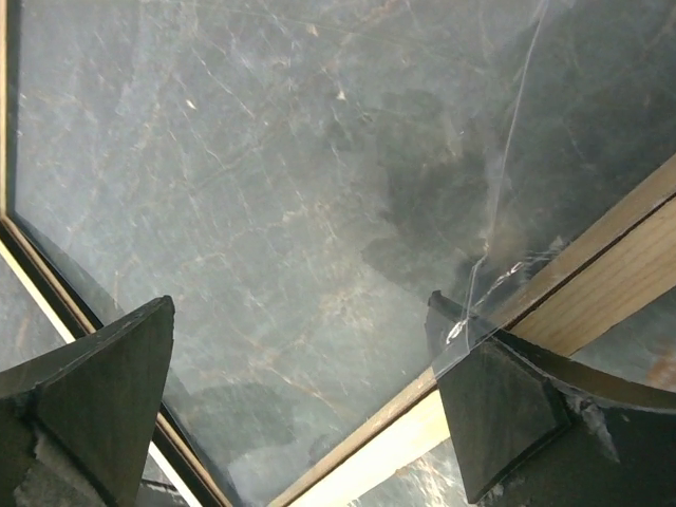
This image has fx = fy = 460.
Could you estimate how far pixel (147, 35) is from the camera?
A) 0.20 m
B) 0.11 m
A
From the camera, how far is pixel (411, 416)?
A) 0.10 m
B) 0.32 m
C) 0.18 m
C
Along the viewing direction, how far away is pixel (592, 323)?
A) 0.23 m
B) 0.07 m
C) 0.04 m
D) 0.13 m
D
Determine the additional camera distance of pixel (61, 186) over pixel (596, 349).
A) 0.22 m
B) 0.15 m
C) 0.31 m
B
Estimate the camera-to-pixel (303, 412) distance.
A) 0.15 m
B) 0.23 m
B
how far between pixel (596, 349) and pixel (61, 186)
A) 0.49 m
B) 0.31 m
B
